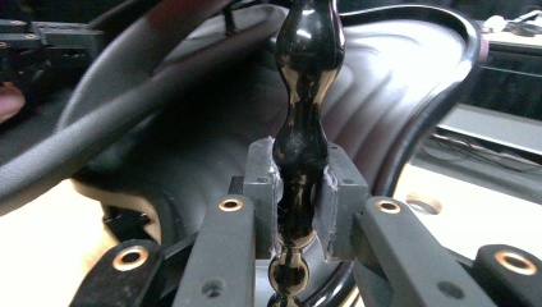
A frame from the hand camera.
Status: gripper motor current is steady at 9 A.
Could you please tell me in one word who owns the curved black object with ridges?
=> Unknown
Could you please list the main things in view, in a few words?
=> Gripper fingers, glossy wavy post, black curved ridged object, pale surface, cables
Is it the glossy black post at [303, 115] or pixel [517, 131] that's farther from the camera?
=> pixel [517, 131]
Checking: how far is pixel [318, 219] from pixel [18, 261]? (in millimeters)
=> 341
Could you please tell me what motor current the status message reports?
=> The status message reports a gripper motor current of 9 A.
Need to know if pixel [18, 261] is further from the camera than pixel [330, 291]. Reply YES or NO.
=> YES.
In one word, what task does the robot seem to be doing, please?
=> Grasping
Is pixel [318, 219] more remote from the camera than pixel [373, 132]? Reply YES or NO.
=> NO.
